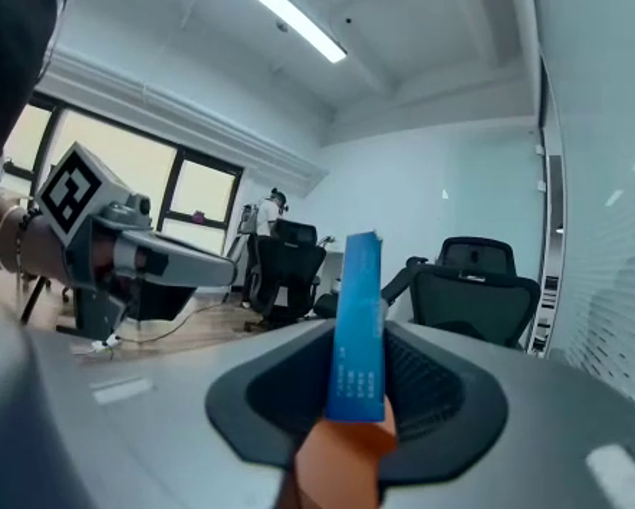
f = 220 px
Question: Say the depth of the bandage box at (359, 328). Measure in metres.
Answer: 0.10 meters

Question: When you look at this picture and think about how far things are from the camera, which would you say is nearer, the spot at (285, 271) or the spot at (332, 115)?
Answer: the spot at (285, 271)

Question: From this vantage point, how far off is the spot at (516, 213)? Measure in metres.
Answer: 1.32 meters

Question: Can you estimate how far the spot at (516, 213) is from the bandage box at (359, 328)? Measure in metres.
Answer: 2.07 meters

Question: Not the pixel distance, the real one: how far is the spot at (285, 271) from the spot at (526, 124)? Measure in metres.
Answer: 2.59 meters

Question: Check whether the distance from the camera to the spot at (345, 227) is below 1.4 meters. Write 1 for yes and 0 for no.
Answer: 0

Question: How much is the distance from the spot at (466, 38) to the spot at (345, 227)? Measure in metres.
Answer: 2.89 meters

Question: Now find how far the spot at (186, 187) is from the spot at (332, 115). Measure in metres.
Answer: 2.76 meters

